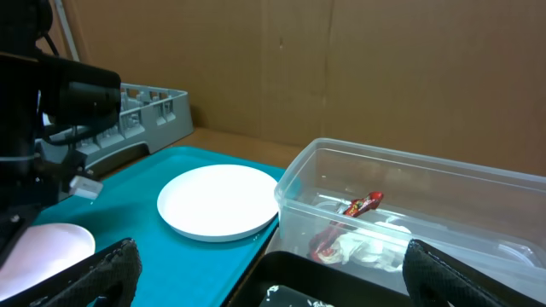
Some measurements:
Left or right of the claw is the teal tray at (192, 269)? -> Left.
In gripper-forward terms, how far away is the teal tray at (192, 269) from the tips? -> Around 16.0cm.
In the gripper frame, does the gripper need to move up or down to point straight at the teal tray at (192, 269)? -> Down.
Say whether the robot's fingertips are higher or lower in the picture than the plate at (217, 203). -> Lower.
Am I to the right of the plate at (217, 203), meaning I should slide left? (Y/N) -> Y.
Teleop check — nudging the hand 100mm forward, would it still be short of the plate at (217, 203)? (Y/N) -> Y.
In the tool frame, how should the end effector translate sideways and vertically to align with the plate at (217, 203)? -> Left 8.4cm / down 17.5cm.
